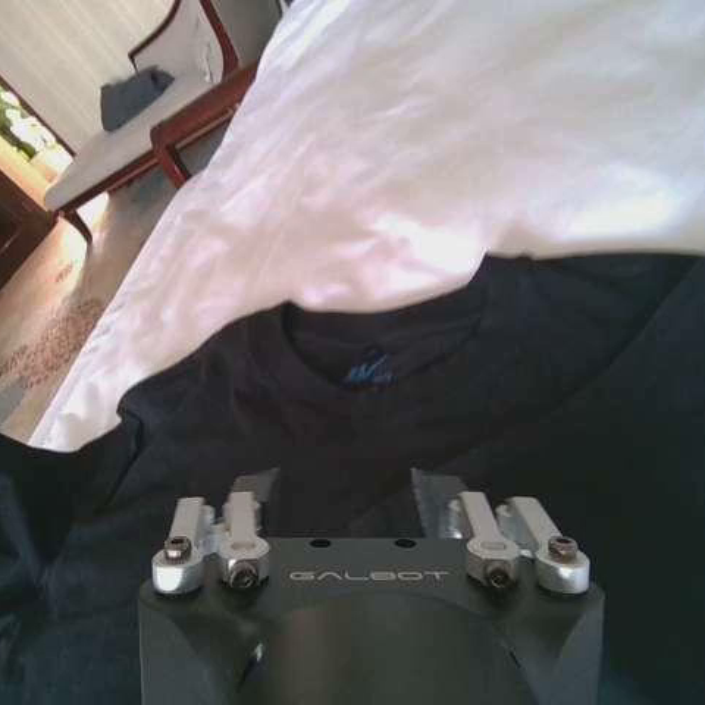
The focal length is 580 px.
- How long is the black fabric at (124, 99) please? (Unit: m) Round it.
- It's 0.44 m long.
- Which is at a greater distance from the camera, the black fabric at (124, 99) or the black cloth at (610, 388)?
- That would be the black fabric.
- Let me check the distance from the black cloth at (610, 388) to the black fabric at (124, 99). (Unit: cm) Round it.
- 360 cm
